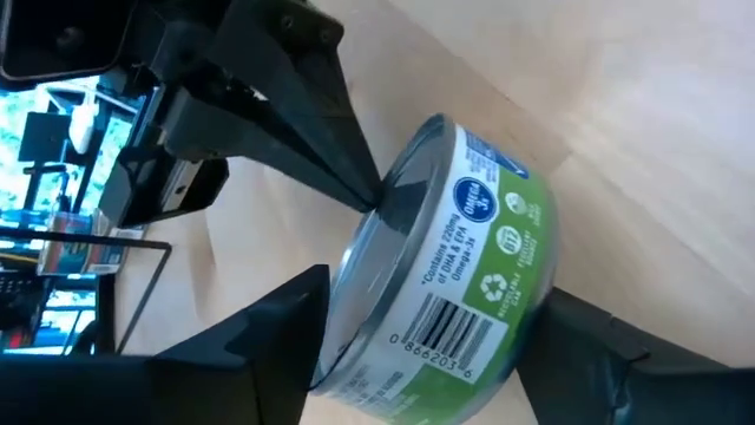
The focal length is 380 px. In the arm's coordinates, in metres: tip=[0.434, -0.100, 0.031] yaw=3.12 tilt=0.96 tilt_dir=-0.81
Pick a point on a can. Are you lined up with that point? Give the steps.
Can: pixel (444, 278)
Where the gripper would land, going straight down: (490, 290)
Offset right in the image ≈ 0.022 m, ignoring height (the point only appears left of the landing spot because of the viewpoint)
Offset up in the image ≈ -0.002 m
Image right, in the arm's axes = (cos(yaw), sin(yaw)) = (cos(3.12), sin(3.12)) = (-1.000, 0.022)
Image up, in the arm's axes = (-sin(yaw), cos(yaw)) = (-0.022, -1.000)
Move = offset right × image right + offset up × image up = 0.022 × (-1.000, 0.022) + (-0.002) × (-0.022, -1.000) = (-0.022, 0.002) m
Goal = tip + move = (0.434, -0.100) + (-0.022, 0.002) = (0.412, -0.098) m
Distance to move = √((-0.022)² + 0.002²) = 0.022 m
Lined up (within 0.02 m)? 0.022 ≥ 0.02, so no
